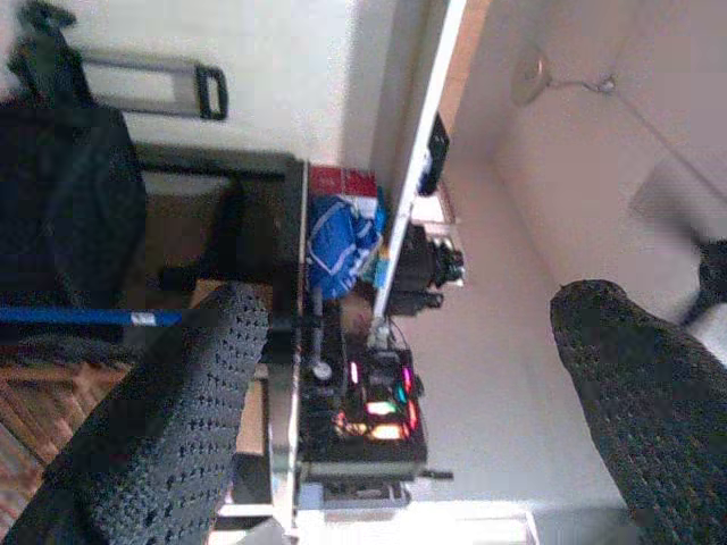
- what depth is the spot at (169, 400) at
I need it in centimetres. Just the number.
= 6.1
- Is the spot at (120, 385) nearer than 16 cm to the camera or not? Answer yes or no.
= Yes
- For this image, determine the depth of the spot at (211, 503). I need it in centimetres. Just the number.
= 7.2
- Which lies at the greater depth: the spot at (197, 321) or the spot at (99, 488)?
= spot at (197, 321)
- Need depth of the spot at (612, 351) from the camera. I need it in centimetres. Just the number.
= 7.8
- How far is it from the spot at (169, 400) over to the spot at (211, 503)? I need it in centimetres. Just the number.
= 2.2
